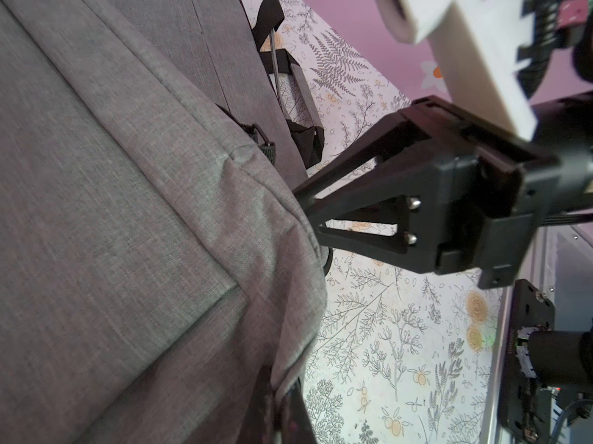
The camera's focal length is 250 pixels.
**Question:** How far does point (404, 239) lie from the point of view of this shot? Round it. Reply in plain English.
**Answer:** The range from the camera to point (404, 239) is 5in.

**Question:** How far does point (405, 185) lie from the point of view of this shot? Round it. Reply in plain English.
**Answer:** The range from the camera to point (405, 185) is 5in.

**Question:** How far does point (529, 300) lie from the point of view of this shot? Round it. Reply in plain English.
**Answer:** The range from the camera to point (529, 300) is 15in.

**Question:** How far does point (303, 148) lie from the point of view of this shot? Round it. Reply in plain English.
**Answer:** The range from the camera to point (303, 148) is 11in.

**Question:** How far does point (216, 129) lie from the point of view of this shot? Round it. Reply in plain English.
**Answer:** The range from the camera to point (216, 129) is 4in.

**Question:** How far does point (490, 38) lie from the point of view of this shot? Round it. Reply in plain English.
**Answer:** The range from the camera to point (490, 38) is 4in.

